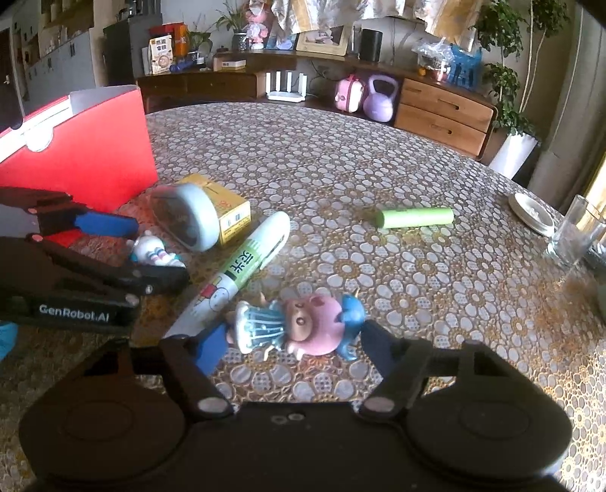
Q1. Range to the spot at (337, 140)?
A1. 366 millimetres.

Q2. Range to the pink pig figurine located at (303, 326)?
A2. 125 millimetres.

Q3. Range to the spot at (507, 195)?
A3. 316 millimetres.

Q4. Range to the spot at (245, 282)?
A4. 180 millimetres.

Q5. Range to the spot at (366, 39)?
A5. 1248 millimetres.

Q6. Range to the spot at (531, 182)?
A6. 1202 millimetres.

